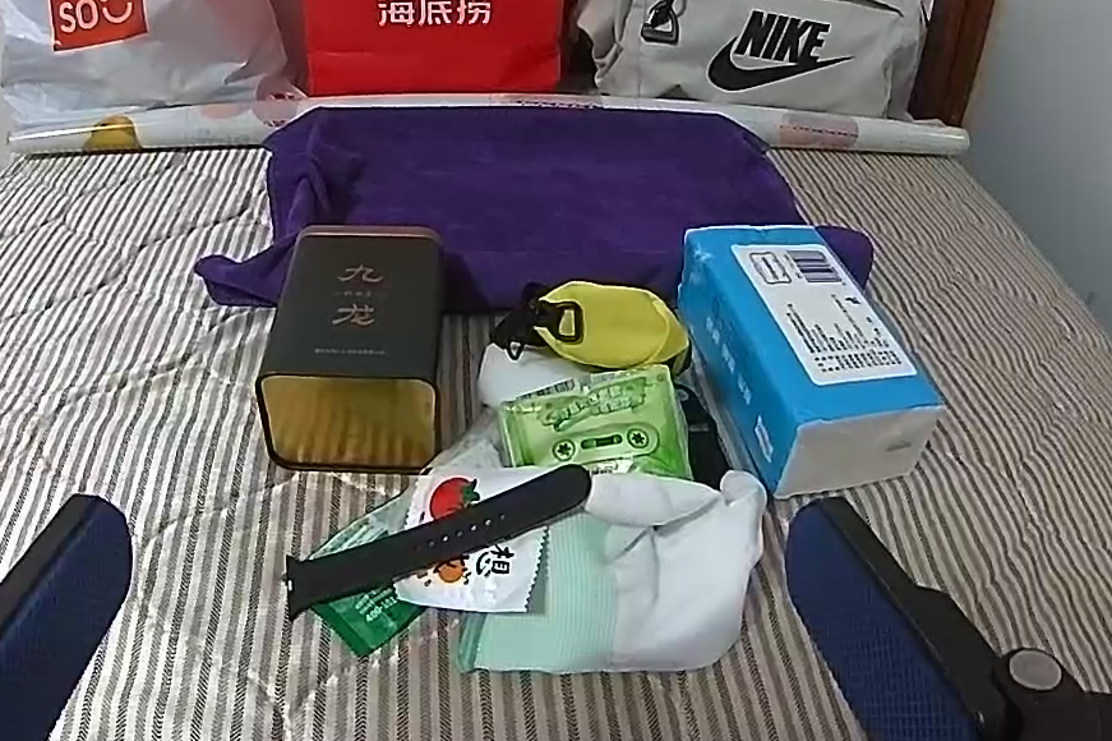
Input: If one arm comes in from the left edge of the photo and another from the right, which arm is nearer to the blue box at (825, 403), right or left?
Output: right
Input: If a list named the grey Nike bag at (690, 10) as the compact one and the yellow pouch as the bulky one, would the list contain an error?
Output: yes
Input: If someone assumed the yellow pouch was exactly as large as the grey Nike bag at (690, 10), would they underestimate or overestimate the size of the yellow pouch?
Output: overestimate
